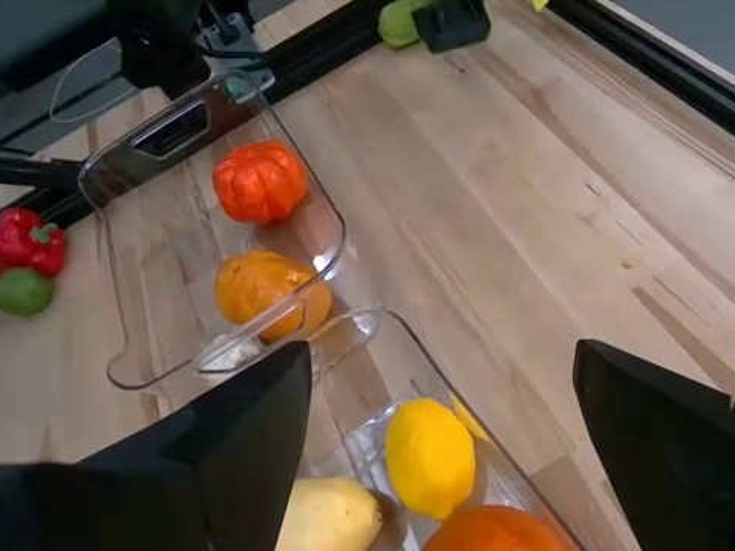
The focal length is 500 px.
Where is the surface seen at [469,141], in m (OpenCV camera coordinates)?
(0.093, -0.121, 0.446)

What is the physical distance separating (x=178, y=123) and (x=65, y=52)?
40.0 centimetres

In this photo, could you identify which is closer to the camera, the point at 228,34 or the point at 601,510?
the point at 601,510

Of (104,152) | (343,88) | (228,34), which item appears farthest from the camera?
(228,34)

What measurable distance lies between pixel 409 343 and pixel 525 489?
4.97 inches

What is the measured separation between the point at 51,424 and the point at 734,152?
0.599 meters

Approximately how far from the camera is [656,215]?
345mm

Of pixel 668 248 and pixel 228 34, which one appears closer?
pixel 668 248

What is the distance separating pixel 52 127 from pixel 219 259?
8.865ft

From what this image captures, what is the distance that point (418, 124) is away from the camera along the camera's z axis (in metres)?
0.479

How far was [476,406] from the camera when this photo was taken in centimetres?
32.5

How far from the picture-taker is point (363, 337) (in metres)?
0.382

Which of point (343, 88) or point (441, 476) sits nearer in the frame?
point (441, 476)

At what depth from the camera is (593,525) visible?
267mm

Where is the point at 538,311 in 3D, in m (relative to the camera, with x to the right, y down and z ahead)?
(0.121, 0.025, 0.342)

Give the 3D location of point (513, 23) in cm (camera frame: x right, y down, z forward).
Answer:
(15.2, -26.2, 50.5)

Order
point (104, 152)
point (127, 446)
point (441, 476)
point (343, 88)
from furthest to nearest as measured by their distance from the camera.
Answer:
point (343, 88)
point (104, 152)
point (441, 476)
point (127, 446)

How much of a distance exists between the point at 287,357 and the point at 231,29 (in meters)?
0.661

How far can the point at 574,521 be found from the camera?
0.272 m

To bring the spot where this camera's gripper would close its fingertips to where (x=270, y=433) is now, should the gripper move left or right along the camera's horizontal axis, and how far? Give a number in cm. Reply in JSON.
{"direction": "left", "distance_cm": 3.4}

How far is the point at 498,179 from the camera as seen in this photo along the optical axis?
41.2 cm

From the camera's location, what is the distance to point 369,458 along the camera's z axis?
0.333 metres

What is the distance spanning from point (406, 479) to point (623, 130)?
0.321 meters

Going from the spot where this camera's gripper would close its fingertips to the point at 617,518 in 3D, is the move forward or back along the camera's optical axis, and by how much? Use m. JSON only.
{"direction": "forward", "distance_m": 0.157}

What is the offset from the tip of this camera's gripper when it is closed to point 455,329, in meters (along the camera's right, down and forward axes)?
(0.046, 0.020, 0.250)

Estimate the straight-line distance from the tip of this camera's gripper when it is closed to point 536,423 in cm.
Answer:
22.9

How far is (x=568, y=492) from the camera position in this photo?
280 mm
